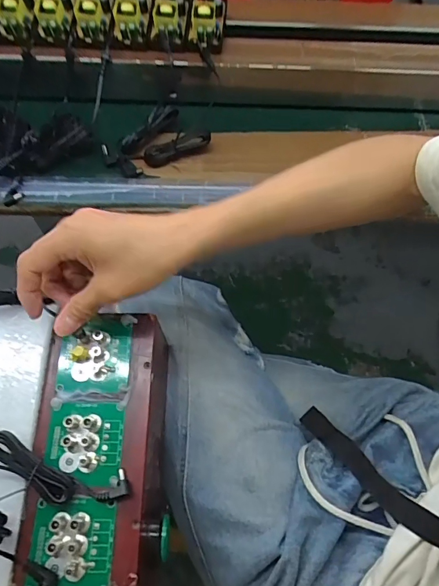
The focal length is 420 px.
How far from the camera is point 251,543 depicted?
0.408 m

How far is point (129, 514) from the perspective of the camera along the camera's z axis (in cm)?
33.0

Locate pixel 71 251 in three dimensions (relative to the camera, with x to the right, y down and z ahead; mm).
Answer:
(-114, -32, 325)

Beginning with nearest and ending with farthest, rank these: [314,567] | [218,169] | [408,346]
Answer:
[314,567], [218,169], [408,346]

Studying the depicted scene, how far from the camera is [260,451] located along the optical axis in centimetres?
44.8

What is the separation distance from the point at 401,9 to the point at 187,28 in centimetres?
29.0

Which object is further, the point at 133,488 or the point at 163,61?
the point at 163,61

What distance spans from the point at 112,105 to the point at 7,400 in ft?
1.246

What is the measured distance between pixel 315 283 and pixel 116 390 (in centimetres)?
95.9

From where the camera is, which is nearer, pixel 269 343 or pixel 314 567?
pixel 314 567

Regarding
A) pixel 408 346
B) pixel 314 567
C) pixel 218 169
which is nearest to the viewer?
pixel 314 567

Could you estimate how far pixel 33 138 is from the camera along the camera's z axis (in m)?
0.463

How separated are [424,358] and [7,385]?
1096mm

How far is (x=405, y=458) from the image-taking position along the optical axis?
1.540ft

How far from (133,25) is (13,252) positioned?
3.147 feet

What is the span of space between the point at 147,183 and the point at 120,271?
0.589ft

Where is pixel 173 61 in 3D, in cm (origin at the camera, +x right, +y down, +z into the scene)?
(-5.3, -26.7, 48.7)

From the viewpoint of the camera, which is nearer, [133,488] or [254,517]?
[133,488]

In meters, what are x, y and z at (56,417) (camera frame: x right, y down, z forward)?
(-0.139, 0.106, 0.360)

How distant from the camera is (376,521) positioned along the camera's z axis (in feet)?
1.357

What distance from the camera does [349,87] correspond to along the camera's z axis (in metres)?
0.520

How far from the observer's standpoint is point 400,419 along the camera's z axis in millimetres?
472

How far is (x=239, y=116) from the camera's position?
0.548m
